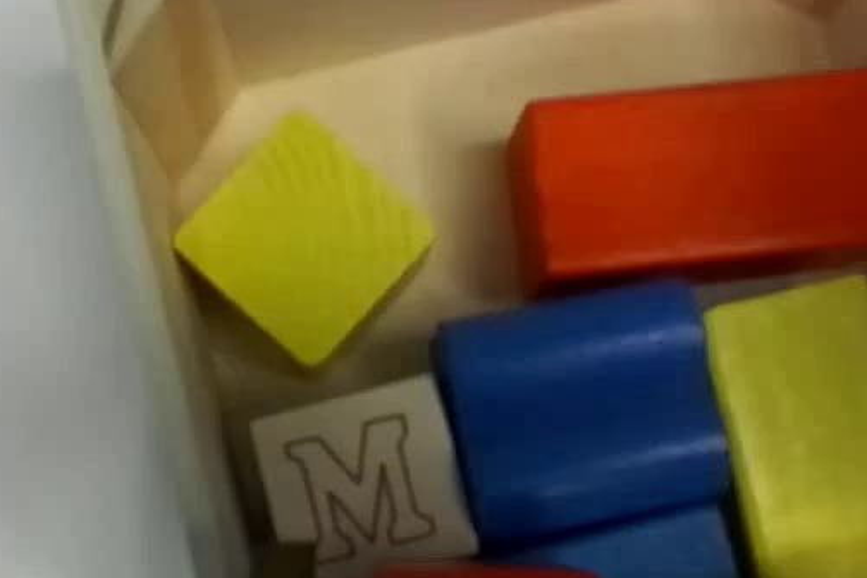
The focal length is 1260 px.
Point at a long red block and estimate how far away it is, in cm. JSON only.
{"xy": [711, 172], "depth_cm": 20.1}
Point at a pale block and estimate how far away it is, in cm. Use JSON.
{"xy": [362, 484], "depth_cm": 19.7}
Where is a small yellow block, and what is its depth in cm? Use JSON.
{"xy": [307, 239], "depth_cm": 19.9}
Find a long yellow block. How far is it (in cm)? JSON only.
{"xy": [830, 475], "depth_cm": 20.1}
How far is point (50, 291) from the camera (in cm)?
22.7
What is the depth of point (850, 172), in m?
0.201
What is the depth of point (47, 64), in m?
0.229
